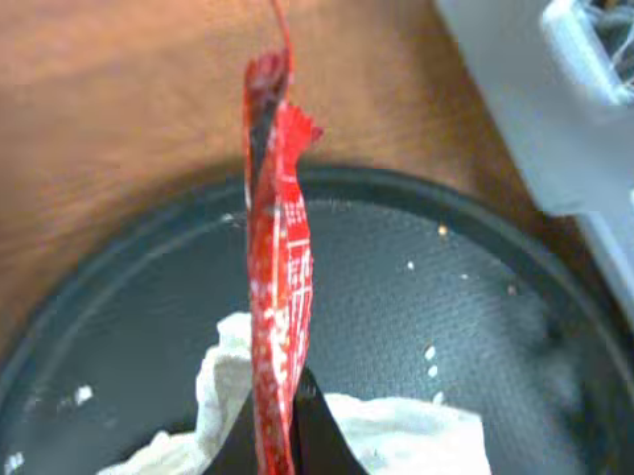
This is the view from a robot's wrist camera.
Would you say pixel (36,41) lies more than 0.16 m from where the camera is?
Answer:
yes
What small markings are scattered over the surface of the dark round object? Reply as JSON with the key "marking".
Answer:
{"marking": "light specks"}
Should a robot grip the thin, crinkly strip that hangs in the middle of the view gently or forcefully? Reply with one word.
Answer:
Gently
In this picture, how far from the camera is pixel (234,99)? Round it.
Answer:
0.24 m
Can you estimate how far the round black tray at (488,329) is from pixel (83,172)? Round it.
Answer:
0.24 m
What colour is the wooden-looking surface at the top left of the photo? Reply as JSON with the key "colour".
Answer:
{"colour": "brown"}
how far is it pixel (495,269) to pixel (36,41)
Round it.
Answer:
0.29 m
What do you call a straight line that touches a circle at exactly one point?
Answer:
A tangent
